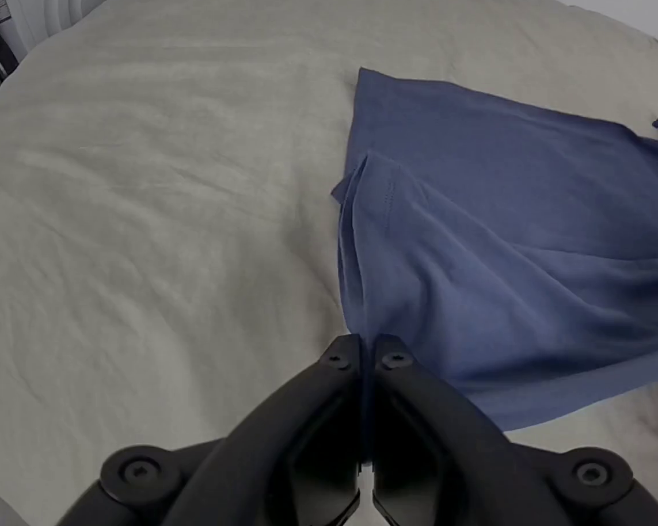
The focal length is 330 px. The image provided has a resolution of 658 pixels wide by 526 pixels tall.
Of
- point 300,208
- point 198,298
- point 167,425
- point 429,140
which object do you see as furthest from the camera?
point 429,140

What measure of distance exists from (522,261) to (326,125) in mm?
192

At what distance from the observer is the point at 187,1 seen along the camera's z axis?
1.281ft

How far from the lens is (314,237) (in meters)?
0.22

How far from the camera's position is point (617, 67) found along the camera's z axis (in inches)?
14.65

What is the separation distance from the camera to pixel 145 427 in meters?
0.17

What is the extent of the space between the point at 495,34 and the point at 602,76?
0.21 m

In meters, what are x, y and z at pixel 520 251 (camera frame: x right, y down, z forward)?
(0.134, -0.003, 0.205)

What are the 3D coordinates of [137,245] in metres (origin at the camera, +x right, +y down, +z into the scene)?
(-0.138, -0.007, 0.213)

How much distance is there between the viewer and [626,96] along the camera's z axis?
1.057ft

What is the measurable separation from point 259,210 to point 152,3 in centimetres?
50.7

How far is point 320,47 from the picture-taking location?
1.044 ft

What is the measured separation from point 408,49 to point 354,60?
0.08 meters

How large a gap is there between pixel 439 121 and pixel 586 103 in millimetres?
253

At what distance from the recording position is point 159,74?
0.29 metres

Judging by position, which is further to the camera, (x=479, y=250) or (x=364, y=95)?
(x=364, y=95)

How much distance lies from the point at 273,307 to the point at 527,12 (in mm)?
737

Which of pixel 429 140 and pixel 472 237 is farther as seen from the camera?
pixel 429 140

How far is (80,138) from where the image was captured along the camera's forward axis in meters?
0.26

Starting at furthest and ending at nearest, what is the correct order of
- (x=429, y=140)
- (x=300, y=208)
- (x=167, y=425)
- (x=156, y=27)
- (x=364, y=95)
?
(x=156, y=27)
(x=364, y=95)
(x=429, y=140)
(x=300, y=208)
(x=167, y=425)

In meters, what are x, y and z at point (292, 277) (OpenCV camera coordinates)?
(-0.023, 0.009, 0.209)

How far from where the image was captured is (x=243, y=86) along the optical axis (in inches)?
11.24

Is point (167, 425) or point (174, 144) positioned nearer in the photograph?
point (167, 425)
